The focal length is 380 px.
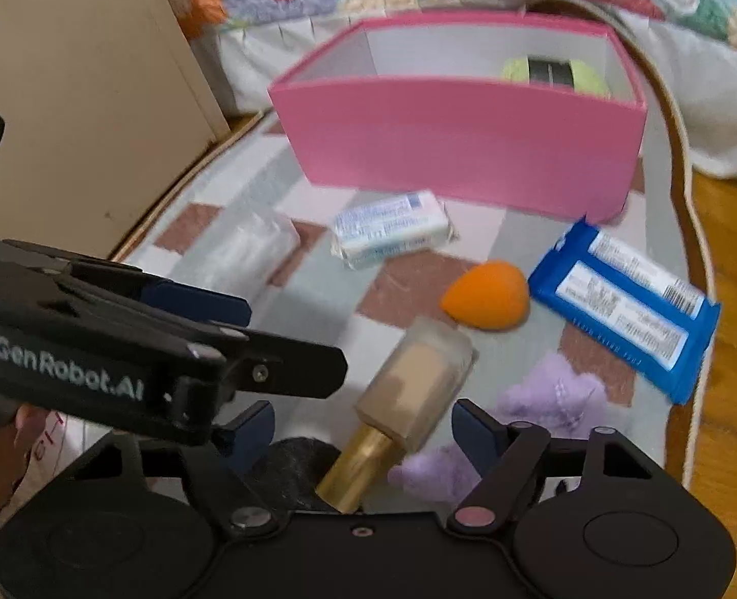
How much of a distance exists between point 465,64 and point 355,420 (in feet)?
1.249

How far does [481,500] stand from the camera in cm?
6.0

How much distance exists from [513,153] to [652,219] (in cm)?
13.8

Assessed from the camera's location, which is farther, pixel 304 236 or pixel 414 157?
pixel 304 236

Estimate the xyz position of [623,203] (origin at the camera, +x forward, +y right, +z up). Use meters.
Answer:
(0.219, 0.179, 0.070)

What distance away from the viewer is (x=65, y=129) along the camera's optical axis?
278mm

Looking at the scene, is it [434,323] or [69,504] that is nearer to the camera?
[69,504]

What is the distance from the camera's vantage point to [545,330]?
0.698 feet

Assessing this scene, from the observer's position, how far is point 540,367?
0.515 ft

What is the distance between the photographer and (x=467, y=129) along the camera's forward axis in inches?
9.17

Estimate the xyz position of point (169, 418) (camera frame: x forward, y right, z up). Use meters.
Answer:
(0.066, -0.040, -0.023)

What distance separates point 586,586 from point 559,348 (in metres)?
0.188

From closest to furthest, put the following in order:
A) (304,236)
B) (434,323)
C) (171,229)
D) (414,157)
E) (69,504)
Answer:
(69,504) → (434,323) → (414,157) → (304,236) → (171,229)

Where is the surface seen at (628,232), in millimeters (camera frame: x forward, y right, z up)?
(241, 200, 54)

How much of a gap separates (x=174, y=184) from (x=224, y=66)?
194 mm

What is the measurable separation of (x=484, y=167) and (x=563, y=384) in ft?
0.556

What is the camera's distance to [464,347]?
7.88 inches

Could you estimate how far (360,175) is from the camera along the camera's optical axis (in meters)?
0.312

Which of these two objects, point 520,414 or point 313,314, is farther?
point 313,314

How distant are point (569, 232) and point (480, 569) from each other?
0.239m

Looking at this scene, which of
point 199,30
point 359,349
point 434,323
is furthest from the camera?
point 199,30

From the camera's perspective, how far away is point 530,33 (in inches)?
11.54

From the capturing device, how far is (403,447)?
6.79 inches
